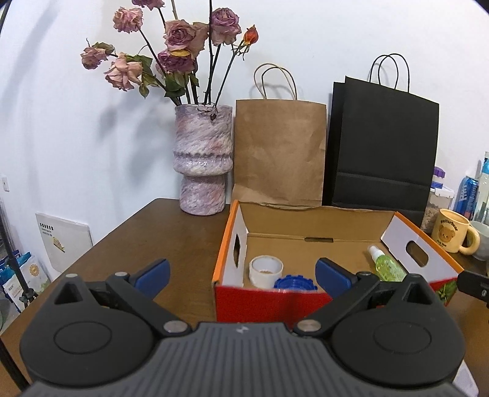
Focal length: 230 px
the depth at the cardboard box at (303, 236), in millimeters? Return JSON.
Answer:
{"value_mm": 433}
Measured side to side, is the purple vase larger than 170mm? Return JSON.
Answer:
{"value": false}
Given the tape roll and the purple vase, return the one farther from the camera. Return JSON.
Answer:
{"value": "purple vase"}
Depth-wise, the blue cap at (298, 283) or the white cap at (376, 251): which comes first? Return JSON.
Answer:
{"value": "blue cap"}
